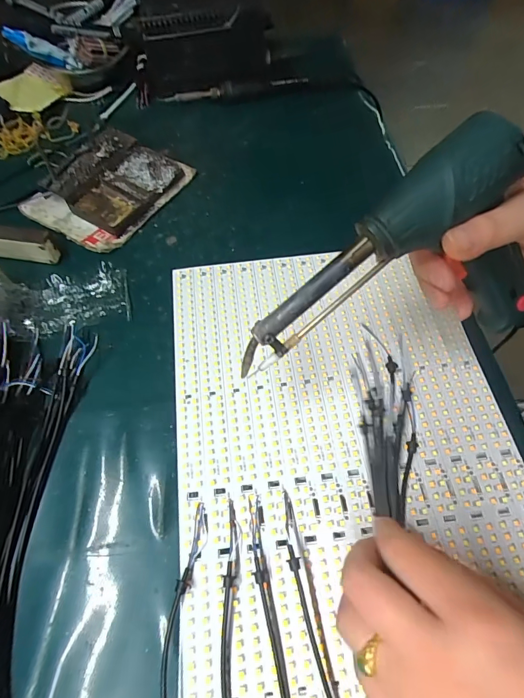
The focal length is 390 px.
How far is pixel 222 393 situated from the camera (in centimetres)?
29.5

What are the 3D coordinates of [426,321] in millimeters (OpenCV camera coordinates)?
(135, -23, 323)

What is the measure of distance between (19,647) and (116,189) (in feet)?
1.276

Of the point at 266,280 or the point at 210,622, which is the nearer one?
the point at 210,622

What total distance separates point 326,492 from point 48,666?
193 mm

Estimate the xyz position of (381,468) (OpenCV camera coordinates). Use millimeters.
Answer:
(81, 81, 266)

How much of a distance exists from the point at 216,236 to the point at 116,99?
265 mm

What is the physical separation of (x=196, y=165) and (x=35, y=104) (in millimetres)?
214

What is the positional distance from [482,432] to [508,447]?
0.019 m

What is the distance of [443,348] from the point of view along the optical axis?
312 mm

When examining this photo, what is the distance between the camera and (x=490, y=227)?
0.690 ft

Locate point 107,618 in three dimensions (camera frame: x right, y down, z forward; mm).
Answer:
(-95, 167, 242)

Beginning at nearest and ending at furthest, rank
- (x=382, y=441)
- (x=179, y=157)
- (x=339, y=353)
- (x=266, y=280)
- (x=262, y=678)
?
(x=262, y=678) < (x=382, y=441) < (x=339, y=353) < (x=266, y=280) < (x=179, y=157)

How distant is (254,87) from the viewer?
48.4cm

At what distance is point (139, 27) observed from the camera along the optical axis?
1.507 feet

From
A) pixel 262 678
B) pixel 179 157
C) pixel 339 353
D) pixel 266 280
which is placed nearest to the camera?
pixel 262 678

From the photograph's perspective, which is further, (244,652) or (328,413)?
(328,413)

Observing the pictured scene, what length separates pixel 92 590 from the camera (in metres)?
0.247

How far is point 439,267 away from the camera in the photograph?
0.787 feet

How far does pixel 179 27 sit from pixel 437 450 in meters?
0.519

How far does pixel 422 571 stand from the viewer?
0.587ft

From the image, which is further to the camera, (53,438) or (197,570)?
(53,438)

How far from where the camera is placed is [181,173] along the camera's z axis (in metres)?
0.426
